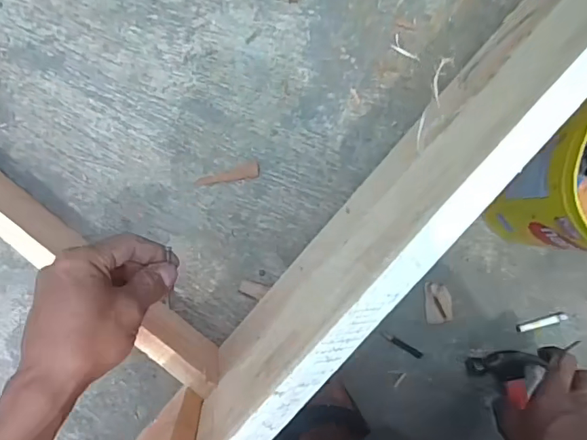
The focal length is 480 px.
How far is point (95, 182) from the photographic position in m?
0.515

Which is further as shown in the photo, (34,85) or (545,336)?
(545,336)

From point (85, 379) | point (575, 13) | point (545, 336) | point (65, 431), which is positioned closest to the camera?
point (85, 379)

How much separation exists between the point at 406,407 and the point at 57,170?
49.3 cm

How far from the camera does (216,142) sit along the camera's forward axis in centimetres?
53.8

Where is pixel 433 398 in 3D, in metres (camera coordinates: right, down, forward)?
(0.170, 0.221, 0.587)

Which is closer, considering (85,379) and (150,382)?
(85,379)

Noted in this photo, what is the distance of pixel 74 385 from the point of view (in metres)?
0.261

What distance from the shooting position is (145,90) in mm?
525

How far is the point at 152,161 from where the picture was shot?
1.736 ft

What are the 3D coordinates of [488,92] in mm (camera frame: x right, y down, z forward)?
(158, -102, 436)

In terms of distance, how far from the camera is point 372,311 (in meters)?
0.289

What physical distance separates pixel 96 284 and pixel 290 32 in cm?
37.1

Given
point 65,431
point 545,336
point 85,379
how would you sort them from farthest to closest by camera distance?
point 545,336 → point 65,431 → point 85,379

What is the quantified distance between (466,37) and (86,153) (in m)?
0.436

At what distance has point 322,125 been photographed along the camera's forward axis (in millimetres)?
557

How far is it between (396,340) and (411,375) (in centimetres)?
4.8

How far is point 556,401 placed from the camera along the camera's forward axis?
1.537 ft

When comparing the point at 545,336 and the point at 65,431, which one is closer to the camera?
the point at 65,431

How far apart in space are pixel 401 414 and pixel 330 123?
35.7cm

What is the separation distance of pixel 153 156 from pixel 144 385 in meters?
0.262

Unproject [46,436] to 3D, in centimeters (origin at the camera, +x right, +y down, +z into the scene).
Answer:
(-14.4, 12.6, 25.0)

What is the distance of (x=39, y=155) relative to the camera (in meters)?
0.503
